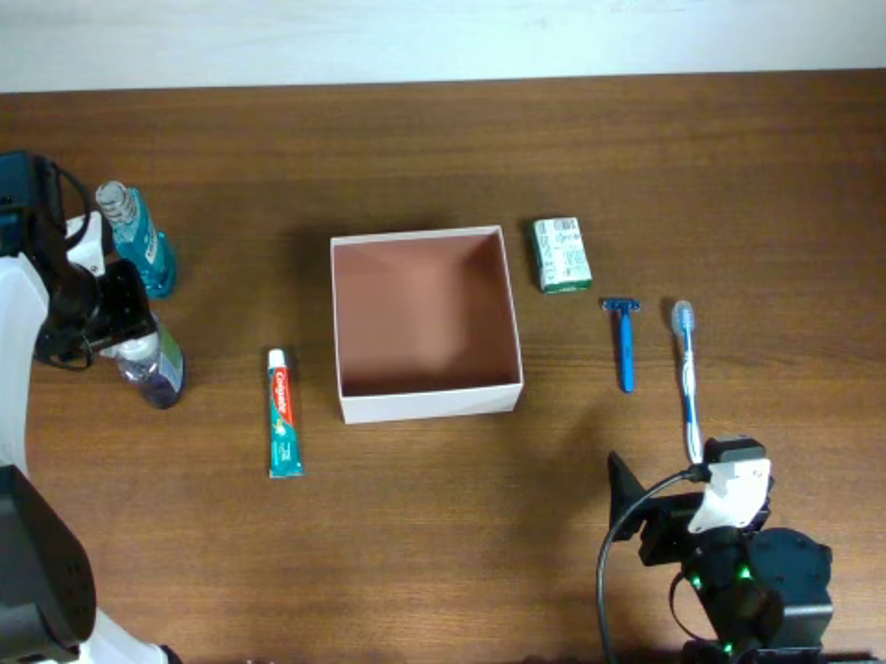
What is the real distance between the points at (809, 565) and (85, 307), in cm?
58.9
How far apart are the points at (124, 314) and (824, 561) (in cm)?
59.2
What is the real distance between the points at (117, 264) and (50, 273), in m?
0.15
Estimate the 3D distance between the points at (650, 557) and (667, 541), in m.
0.03
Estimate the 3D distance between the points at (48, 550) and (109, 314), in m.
0.31
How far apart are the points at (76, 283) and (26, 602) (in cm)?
29.5
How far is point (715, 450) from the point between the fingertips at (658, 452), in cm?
5.2
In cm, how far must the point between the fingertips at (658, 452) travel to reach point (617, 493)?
6.3
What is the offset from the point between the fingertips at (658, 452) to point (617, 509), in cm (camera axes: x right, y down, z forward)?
-4.7, 4.7, -3.5
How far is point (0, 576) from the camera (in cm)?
44.3
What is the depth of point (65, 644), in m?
0.47
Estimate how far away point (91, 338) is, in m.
0.74
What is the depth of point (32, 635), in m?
0.46
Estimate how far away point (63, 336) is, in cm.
74.4
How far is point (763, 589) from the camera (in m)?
0.60
